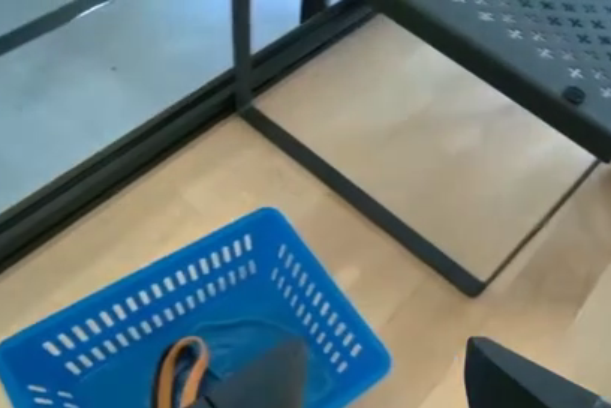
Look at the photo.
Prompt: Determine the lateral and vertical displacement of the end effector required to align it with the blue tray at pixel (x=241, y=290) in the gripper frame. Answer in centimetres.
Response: left 7.1 cm / down 5.7 cm

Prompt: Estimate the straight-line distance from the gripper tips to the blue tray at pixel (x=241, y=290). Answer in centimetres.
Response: 20.7 cm

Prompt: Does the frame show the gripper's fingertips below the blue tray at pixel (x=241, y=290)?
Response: yes

